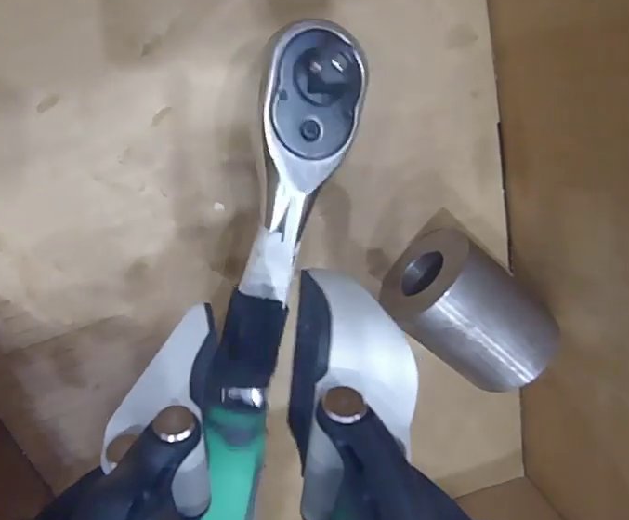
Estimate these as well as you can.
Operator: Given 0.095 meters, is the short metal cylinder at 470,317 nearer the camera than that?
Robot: no
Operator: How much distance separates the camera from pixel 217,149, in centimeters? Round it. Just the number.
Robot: 16
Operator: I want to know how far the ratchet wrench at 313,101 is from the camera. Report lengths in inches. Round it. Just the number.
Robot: 5
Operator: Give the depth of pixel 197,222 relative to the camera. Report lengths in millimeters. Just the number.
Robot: 164
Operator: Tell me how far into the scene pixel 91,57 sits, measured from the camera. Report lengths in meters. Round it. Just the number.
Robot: 0.14
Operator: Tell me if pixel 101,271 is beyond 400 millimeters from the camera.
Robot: no
